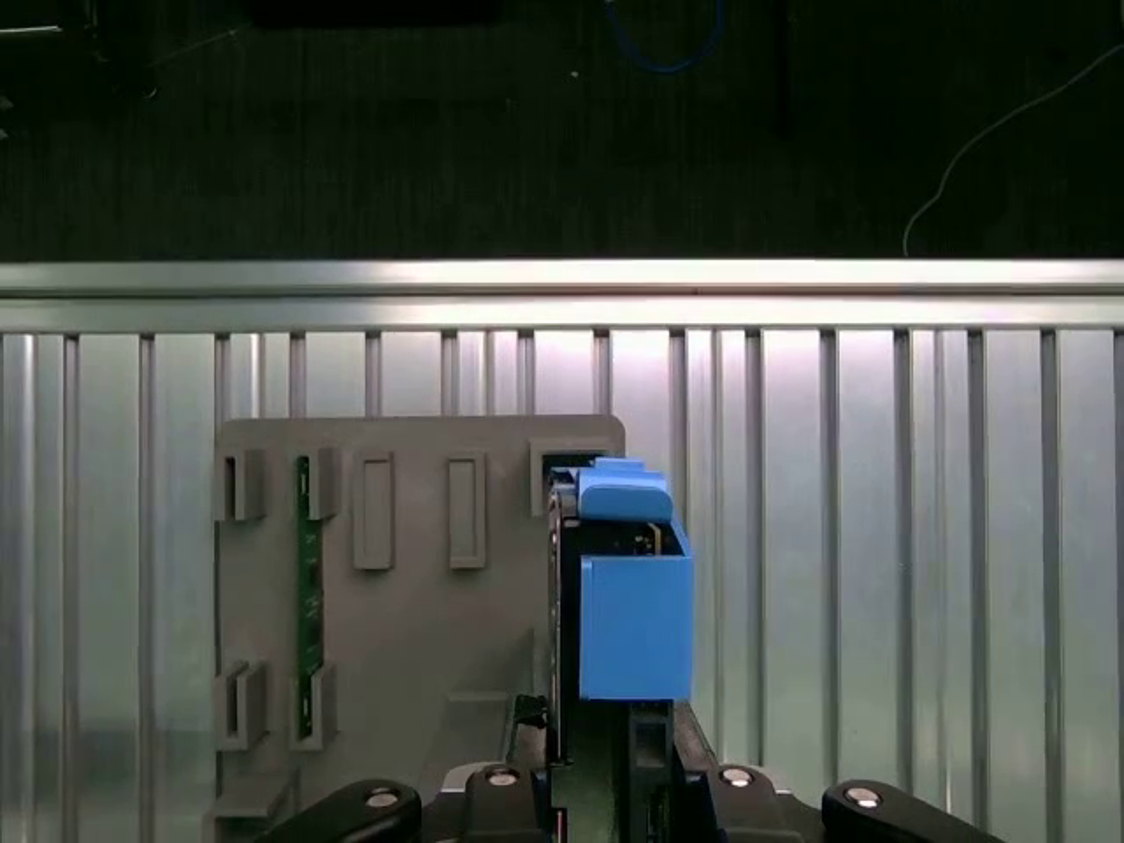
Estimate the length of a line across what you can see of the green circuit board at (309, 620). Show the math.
Real span ≈ 13.3 cm
Edges: (307, 457), (311, 733)
Span in the image = √((311 - 307)² + (733 - 457)²) = 276 px
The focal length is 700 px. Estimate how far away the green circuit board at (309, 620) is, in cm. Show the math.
Distance from the camera = focal length · real span / span in the image = 700 · 13.3 / 276 = 33.7 cm
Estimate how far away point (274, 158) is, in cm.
115.9
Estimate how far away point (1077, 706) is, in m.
0.366
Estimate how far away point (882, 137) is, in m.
1.184
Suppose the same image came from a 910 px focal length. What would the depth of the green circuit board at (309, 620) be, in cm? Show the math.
Distance from the camera = focal length · real span / span in the image = 910 · 13.3 / 276 = 43.9 cm
